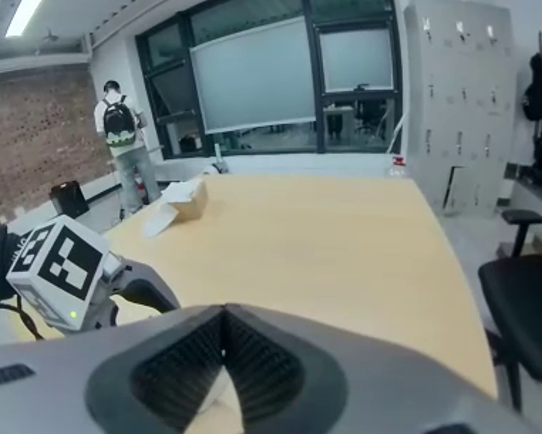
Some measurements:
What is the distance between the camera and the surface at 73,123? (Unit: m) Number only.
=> 2.36
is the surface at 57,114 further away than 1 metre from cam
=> Yes
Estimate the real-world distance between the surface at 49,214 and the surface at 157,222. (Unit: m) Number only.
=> 3.41
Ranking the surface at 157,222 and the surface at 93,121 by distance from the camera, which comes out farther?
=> surface at 93,121
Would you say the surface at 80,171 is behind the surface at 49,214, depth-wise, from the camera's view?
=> Yes
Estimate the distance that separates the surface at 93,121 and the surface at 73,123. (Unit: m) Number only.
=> 0.38
